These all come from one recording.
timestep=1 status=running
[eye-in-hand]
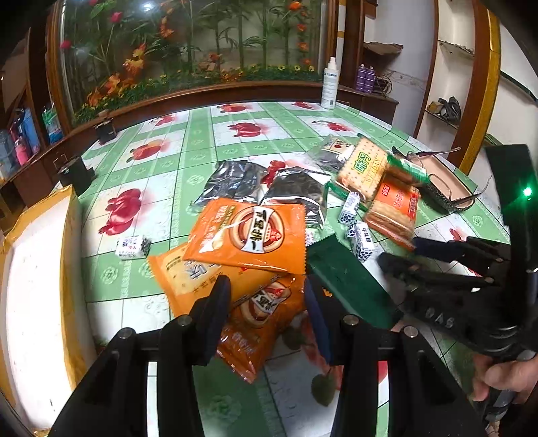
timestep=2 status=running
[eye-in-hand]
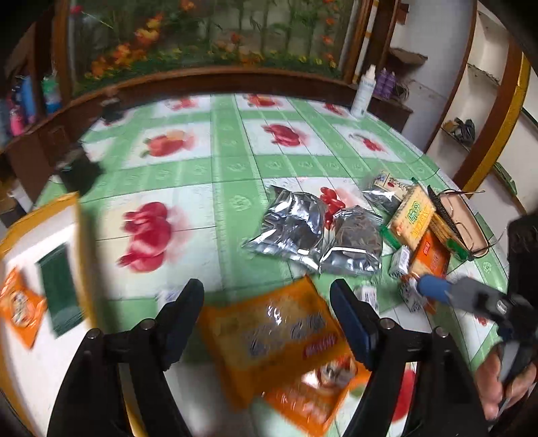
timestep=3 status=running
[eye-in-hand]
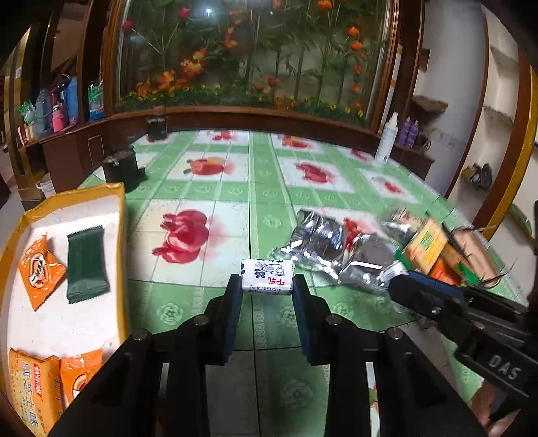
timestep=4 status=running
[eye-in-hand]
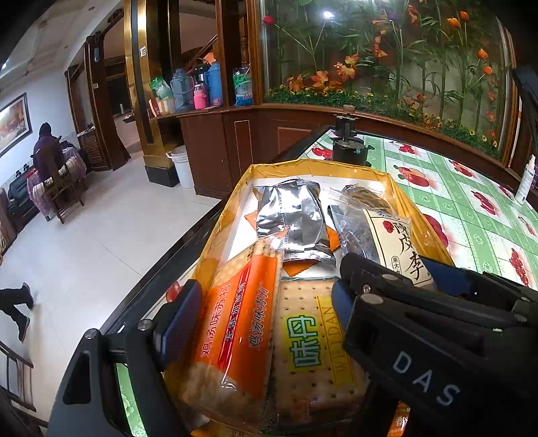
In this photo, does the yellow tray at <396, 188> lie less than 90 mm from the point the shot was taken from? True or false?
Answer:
False
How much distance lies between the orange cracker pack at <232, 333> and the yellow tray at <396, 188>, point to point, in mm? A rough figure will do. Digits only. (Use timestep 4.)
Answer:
229
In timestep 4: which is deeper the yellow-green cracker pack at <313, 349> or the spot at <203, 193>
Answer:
spot at <203, 193>
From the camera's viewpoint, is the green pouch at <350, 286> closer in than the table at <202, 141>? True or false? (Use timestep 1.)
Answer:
True
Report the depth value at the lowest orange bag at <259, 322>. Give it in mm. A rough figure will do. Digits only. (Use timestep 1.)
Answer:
120
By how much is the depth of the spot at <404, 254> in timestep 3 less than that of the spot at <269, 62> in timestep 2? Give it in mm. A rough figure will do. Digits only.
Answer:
716
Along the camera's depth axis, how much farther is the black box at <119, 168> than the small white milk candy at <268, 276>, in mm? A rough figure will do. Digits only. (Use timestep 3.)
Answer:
115
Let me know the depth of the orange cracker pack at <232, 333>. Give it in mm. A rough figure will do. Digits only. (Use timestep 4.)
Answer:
84
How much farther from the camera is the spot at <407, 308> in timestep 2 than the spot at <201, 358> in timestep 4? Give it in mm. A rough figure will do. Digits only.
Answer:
91
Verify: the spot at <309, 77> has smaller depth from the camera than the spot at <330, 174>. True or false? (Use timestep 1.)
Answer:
False
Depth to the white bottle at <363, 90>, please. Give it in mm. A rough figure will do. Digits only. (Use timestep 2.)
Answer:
445
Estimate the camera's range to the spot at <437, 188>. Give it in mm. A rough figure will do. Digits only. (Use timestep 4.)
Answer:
293
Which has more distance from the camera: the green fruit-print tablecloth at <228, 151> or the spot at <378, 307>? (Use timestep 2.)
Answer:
green fruit-print tablecloth at <228, 151>
